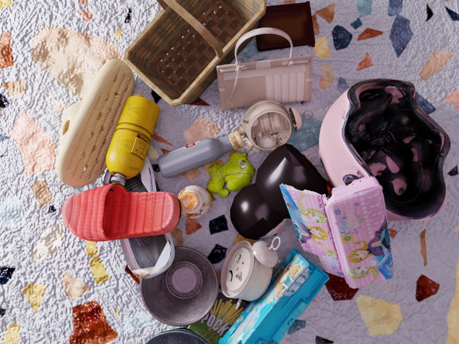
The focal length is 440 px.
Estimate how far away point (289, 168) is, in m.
0.726
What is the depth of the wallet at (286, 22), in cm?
87.2
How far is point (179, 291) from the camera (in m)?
0.796
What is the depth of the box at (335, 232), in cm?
71.2
